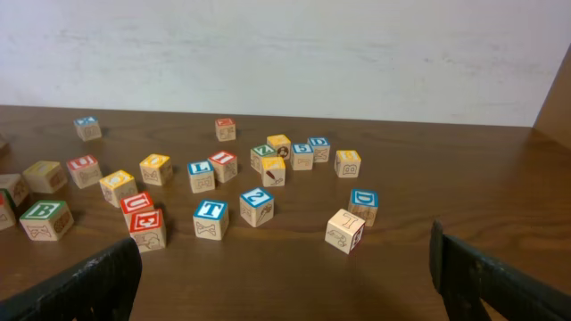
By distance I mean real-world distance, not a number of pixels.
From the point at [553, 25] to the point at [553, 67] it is 3.4 inches.
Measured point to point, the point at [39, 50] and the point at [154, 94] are 8.7 inches apart.
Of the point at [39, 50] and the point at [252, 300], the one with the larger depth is the point at [39, 50].
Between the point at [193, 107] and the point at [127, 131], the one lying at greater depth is the point at [193, 107].
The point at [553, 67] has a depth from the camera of 23.1 inches.
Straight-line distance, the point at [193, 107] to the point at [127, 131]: 5.5 inches.
